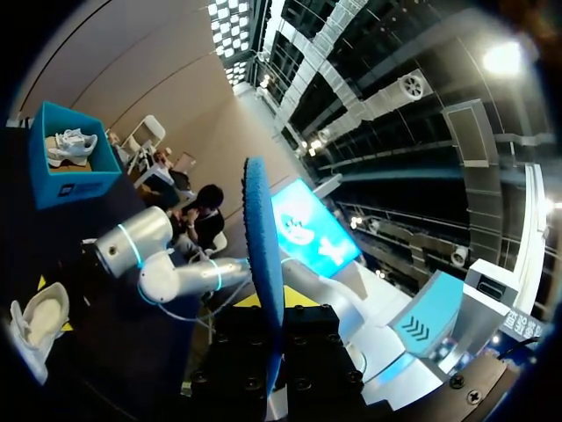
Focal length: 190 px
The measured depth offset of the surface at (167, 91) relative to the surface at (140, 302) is 1.16 m.
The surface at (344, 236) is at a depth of 1.73 m.
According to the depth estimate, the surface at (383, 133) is 4.16 m from the camera.
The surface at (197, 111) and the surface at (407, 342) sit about 3.82 m from each other.
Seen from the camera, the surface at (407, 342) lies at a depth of 1.29 m.
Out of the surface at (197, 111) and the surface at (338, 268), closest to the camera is the surface at (338, 268).
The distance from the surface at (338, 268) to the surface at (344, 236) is 0.31 m.
